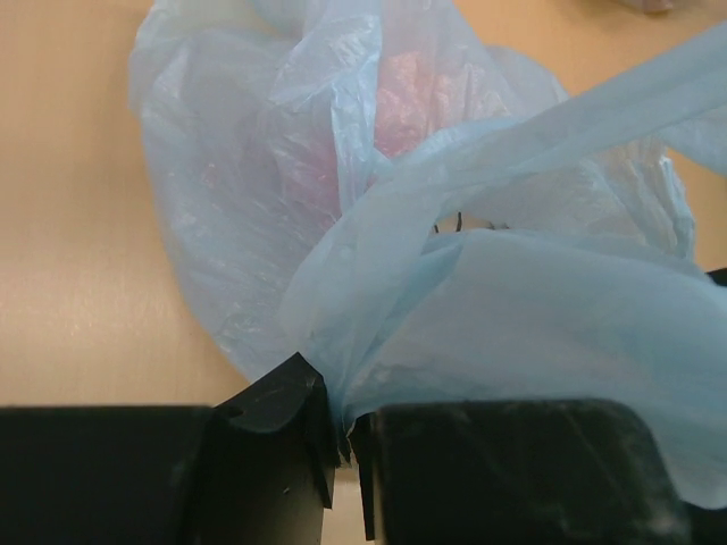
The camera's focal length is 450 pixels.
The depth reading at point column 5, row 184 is 0.237 metres.
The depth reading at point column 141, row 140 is 0.268 metres.
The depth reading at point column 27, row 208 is 0.239 metres.
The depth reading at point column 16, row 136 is 0.243 metres.
